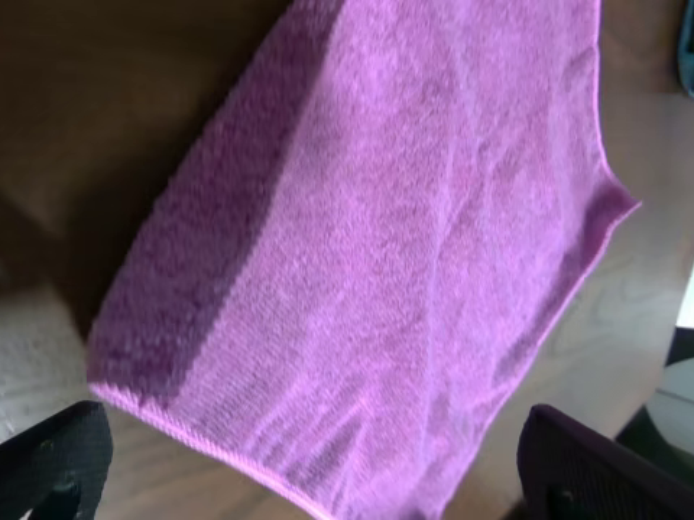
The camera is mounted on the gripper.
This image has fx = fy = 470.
the surface at <680, 220> observed depth = 0.638 meters
deeper object, the surface at <531, 153> vs the surface at <282, 335> = The surface at <531, 153>
the surface at <100, 377>/the surface at <487, 189> closer to camera = The surface at <100, 377>
distance from the surface at <487, 189> to the surface at <357, 178> = 0.102 meters
deeper object, the surface at <527, 340> vs the surface at <357, 178> = The surface at <527, 340>
Euclidean the surface at <282, 335>–the surface at <527, 340> = 0.234 meters
3D distance between the surface at <100, 377> and the surface at <531, 153> = 0.257 meters
